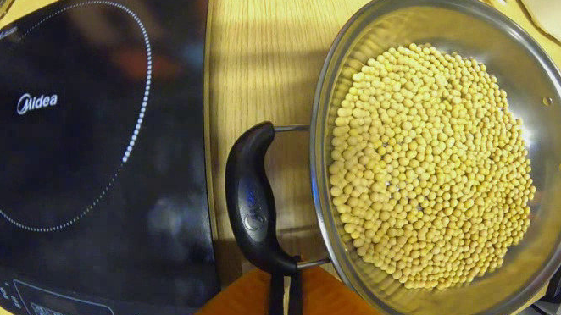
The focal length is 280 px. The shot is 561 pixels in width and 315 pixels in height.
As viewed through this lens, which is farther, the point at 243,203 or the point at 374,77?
the point at 374,77

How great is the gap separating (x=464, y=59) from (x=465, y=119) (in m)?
0.07

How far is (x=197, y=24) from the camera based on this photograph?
0.491 feet

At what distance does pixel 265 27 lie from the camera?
0.20 metres

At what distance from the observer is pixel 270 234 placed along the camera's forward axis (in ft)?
0.37

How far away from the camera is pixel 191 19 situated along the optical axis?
150 millimetres

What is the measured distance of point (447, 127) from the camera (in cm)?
18.4

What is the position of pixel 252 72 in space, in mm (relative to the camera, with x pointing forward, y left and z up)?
(193, 21, 72)

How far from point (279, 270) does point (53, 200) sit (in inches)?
5.66

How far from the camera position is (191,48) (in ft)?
0.48

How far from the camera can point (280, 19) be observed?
0.20 m

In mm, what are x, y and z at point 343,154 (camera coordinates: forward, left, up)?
(171, -41, 2)

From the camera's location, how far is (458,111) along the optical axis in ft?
0.61

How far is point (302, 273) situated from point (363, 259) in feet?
0.20

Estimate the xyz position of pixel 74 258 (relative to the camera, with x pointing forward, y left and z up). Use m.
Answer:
(0.120, 0.127, -0.072)

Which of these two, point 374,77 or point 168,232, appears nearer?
point 168,232

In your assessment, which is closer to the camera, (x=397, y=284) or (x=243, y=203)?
(x=243, y=203)

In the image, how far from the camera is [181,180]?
0.14m

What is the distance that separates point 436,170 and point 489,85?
0.12 meters

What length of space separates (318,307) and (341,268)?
0.081 feet

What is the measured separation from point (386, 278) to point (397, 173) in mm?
84
